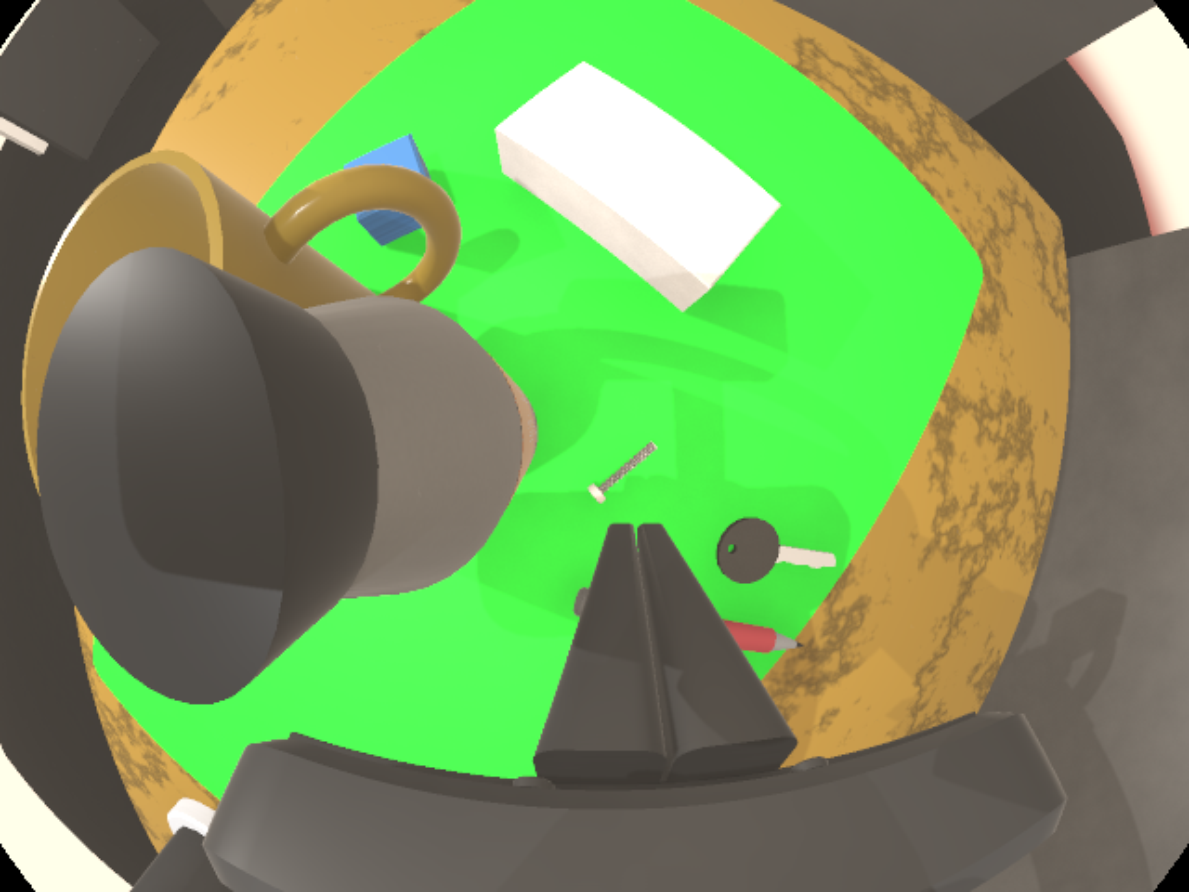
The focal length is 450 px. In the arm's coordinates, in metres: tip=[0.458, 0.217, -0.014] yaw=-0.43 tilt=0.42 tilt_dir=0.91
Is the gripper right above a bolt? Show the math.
Bolt: at (621, 472)
Going straight down, the gripper lands at: (609, 498)
Gap right in the image: about 0.004 m
Gap up in the image: about 0.011 m
Image right, in the arm's axes = (cos(yaw), sin(yaw)) = (cos(-0.43), sin(-0.43)) = (0.909, -0.417)
Image up, in the arm's axes = (-sin(yaw), cos(yaw)) = (0.417, 0.909)
Move = gap right * image right + gap up * image up = 0.004 * (0.909, -0.417) + 0.011 * (0.417, 0.909) = (0.008, 0.008) m
Goal = tip + move = (0.458, 0.217) + (0.008, 0.008) = (0.466, 0.225) m
Distance to move = sqrt(0.008^2 + 0.008^2) = 0.011 m
Lined up (within 0.02 m)? 0.011 < 0.02, so yes
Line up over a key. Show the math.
Key: at (760, 550)
Going straight down, the gripper lands at: (609, 498)
Gap right in the image: about 0.063 m
Gap up in the image: about -0.022 m
Image right, in the arm's axes = (cos(yaw), sin(yaw)) = (cos(-0.43), sin(-0.43)) = (0.909, -0.417)
Image up, in the arm's axes = (-sin(yaw), cos(yaw)) = (0.417, 0.909)
Move = gap right * image right + gap up * image up = 0.063 * (0.909, -0.417) + (-0.022) * (0.417, 0.909) = (0.048, -0.046) m
Goal = tip + move = (0.458, 0.217) + (0.048, -0.046) = (0.506, 0.171) m
Distance to move = sqrt(0.048^2 + (-0.046)^2) = 0.066 m
Already lined up (within 0.02 m)? 0.066 >= 0.02, so no
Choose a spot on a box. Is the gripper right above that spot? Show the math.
Box: at (634, 181)
Going straight down, the gripper lands at: (609, 498)
Gap right in the image: about 0.004 m
Gap up in the image: about 0.110 m
Image right, in the arm's axes = (cos(yaw), sin(yaw)) = (cos(-0.43), sin(-0.43)) = (0.909, -0.417)
Image up, in the arm's axes = (-sin(yaw), cos(yaw)) = (0.417, 0.909)
Move = gap right * image right + gap up * image up = 0.004 * (0.909, -0.417) + 0.110 * (0.417, 0.909) = (0.050, 0.098) m
Goal = tip + move = (0.458, 0.217) + (0.050, 0.098) = (0.508, 0.315) m
Distance to move = sqrt(0.050^2 + 0.098^2) = 0.110 m
Lined up (within 0.02 m)? 0.110 >= 0.02, so no
